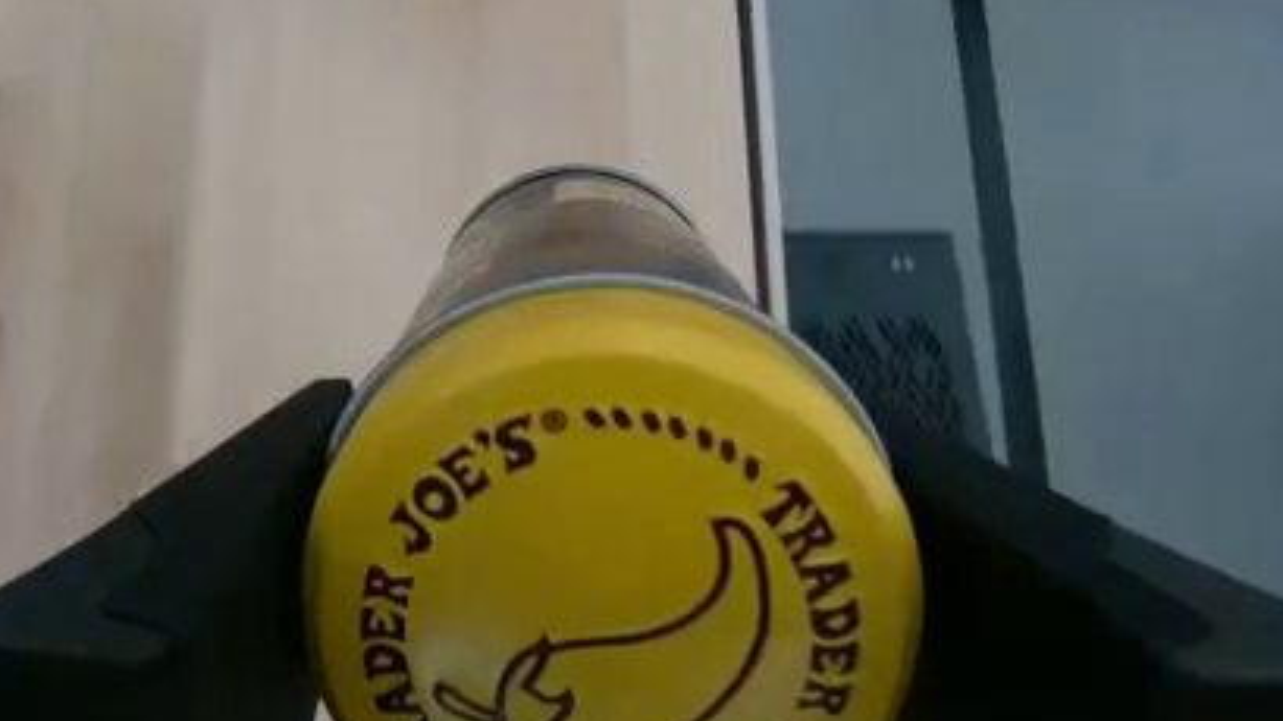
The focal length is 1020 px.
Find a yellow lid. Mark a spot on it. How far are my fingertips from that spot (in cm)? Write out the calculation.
Where the fingertips would meet: at (593, 432), depth ≈ 10.9 cm
Yellow lid: at (619, 575), depth ≈ 7.4 cm
Ahead = object depth - fingertip depth = 7.4 - 10.9 = -3.5 cm
Right of the fingertips ≈ -0.1 cm
Down from the fingertips ≈ 0.4 cm
Total distance = √(ahead² + right² + down²) = √((-3.5)² + (-0.1)² + 0.4²) = 3.5 cm
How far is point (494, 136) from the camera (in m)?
0.343
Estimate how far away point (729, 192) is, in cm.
37.0
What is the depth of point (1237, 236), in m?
1.769
